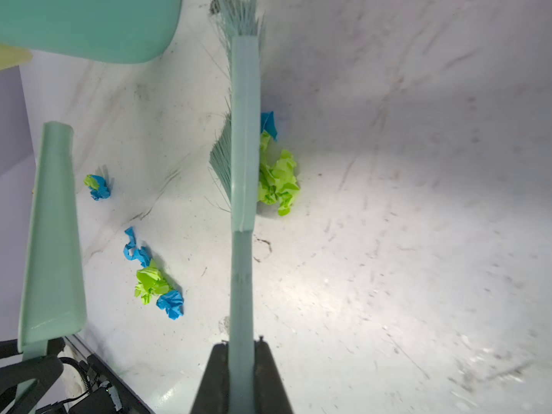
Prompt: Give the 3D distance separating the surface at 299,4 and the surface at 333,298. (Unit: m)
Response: It's about 0.174 m.

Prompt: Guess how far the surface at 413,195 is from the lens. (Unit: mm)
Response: I'd estimate 148 mm.

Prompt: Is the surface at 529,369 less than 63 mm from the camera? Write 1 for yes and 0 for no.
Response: 0

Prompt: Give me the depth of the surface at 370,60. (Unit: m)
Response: Approximately 0.147 m.

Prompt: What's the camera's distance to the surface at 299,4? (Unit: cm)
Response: Roughly 16.0 cm from the viewpoint.

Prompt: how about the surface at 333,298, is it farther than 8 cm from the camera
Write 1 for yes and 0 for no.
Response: 1

